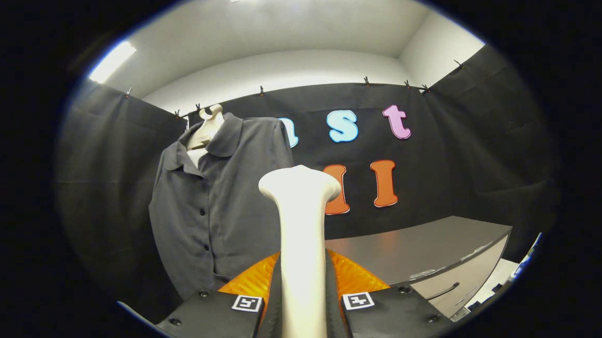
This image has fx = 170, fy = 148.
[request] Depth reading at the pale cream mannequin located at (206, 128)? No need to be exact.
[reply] About 17 inches.
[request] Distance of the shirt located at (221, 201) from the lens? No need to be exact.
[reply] About 14 inches.
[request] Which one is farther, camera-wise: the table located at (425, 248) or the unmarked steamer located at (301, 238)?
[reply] The table sits farther back.
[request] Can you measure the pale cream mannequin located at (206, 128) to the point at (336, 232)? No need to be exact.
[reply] Around 36 inches.
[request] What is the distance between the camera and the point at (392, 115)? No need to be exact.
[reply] The point at (392, 115) sits about 42 inches away.
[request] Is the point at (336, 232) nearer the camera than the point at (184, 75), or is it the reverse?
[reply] Pretty sure it's the point at (336, 232).
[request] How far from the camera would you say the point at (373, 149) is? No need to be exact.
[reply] 41 inches, roughly.
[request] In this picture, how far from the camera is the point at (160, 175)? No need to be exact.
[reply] About 16 inches.
